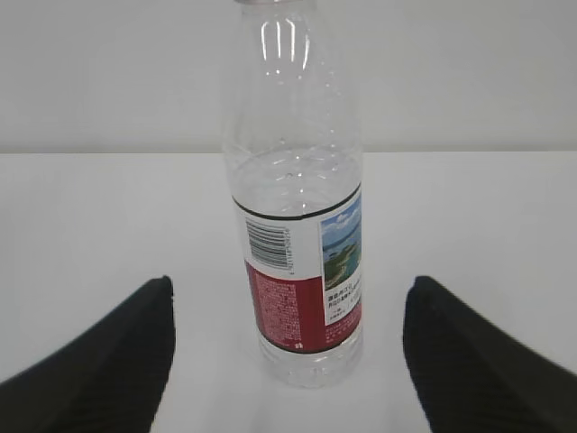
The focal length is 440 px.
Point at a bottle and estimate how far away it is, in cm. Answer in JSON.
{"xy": [291, 146], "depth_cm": 18.2}
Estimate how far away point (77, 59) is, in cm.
46.0
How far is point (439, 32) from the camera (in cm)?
40.4
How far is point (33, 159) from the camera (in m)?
0.519
